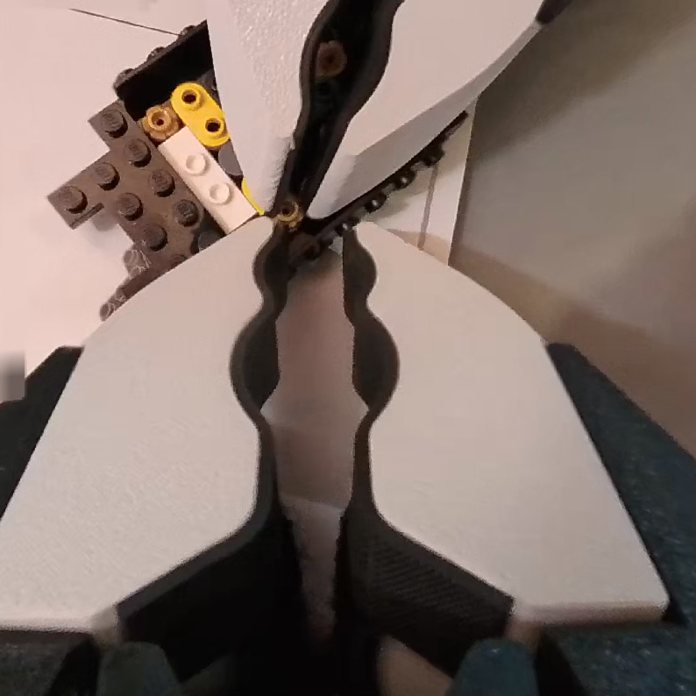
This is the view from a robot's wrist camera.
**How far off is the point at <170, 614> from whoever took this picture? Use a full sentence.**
The z-distance from the camera to the point at <170, 614> is 2.7 inches.

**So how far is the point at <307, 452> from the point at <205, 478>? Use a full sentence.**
Between the point at <307, 452> and the point at <205, 478>, the distance is 2.7 inches.

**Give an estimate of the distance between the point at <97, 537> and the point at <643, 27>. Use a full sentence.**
A straight line from the point at <97, 537> to the point at <643, 27> would be 7.0 inches long.

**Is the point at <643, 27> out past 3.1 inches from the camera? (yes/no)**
Yes.

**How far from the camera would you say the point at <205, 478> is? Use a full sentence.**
The camera sees the point at <205, 478> at a depth of 3.1 inches.

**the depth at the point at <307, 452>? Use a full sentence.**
In camera coordinates, the point at <307, 452> has a depth of 5.7 inches.

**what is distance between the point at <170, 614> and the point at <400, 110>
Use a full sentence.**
From the point at <170, 614> to the point at <400, 110> it is 3.6 inches.

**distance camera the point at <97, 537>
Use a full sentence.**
The point at <97, 537> appears at a camera distance of 2.8 inches.

